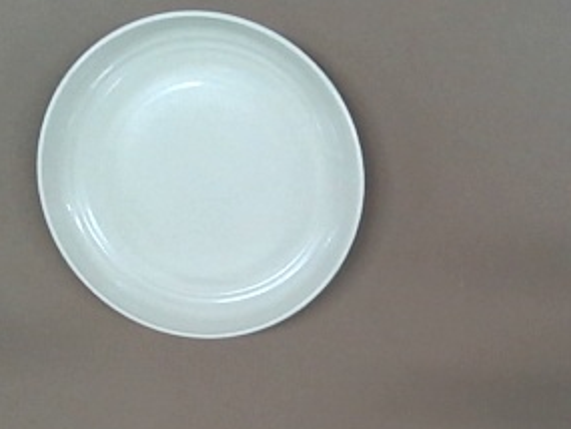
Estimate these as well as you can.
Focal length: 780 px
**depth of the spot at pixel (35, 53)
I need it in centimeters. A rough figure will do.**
50cm

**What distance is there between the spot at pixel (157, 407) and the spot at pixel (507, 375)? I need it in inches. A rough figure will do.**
10in

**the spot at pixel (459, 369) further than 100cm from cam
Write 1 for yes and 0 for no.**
0

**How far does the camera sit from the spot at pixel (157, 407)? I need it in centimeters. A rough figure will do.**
54cm

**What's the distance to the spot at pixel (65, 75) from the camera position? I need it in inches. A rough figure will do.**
20in

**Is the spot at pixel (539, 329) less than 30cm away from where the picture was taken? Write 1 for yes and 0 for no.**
0

